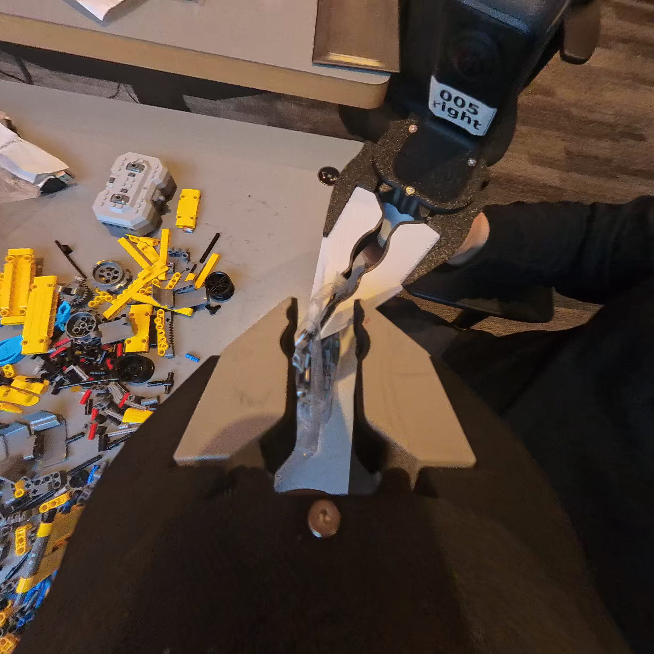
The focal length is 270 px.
The distance between the lens and the grey battery block at (133, 194) is 0.328 meters.
Measured from the camera, pixel (321, 470) is 0.302 meters away.
Out of pixel (363, 363) and the grey counter at (254, 198), closest to the camera is pixel (363, 363).
